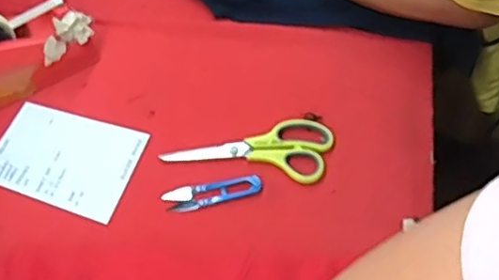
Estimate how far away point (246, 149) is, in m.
0.657
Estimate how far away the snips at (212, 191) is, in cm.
64.0
